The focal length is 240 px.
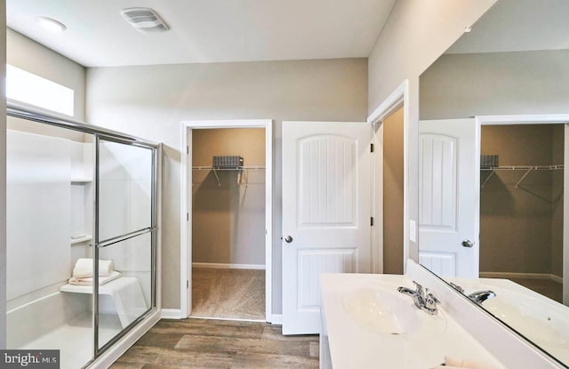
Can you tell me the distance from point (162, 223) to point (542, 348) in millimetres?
2829

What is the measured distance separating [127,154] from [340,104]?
2.20m

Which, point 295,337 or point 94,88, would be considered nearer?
point 295,337

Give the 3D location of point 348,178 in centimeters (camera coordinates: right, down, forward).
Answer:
(60, -6, 229)

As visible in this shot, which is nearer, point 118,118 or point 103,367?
point 103,367

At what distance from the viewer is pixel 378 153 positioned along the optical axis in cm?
229

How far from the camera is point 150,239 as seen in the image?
257cm

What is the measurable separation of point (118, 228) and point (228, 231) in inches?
82.6

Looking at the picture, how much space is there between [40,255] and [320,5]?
3.03 metres

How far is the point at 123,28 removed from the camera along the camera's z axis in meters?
2.02

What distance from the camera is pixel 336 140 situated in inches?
90.2

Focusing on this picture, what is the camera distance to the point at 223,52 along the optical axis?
2.38 metres

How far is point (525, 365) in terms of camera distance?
694mm

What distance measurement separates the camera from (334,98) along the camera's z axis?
97.8 inches

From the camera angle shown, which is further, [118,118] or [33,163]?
[118,118]

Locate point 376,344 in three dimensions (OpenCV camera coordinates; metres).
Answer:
(0.33, 0.57, 0.85)

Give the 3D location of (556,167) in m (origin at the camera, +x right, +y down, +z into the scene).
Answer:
(0.75, -0.05, 0.66)

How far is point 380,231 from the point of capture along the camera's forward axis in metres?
2.27

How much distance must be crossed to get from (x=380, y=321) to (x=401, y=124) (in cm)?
161

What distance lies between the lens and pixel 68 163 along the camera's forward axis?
7.43 ft

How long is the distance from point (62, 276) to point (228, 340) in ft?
5.30
